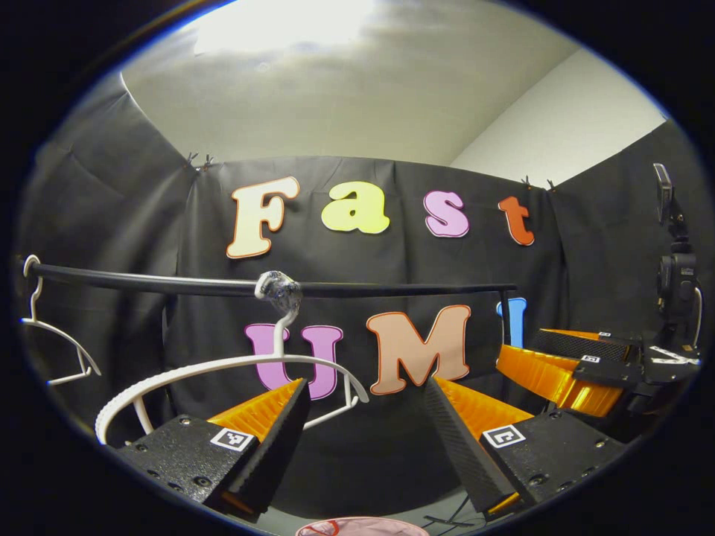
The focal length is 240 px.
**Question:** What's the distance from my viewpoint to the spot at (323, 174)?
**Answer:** 0.837 m.

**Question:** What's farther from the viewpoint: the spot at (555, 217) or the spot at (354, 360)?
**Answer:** That's the spot at (555, 217).

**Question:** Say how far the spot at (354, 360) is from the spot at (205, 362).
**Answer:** Looks like 0.476 m.

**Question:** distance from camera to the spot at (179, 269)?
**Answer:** I'd say 0.675 m.

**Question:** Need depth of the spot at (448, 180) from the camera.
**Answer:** It's roughly 0.893 m from the lens.

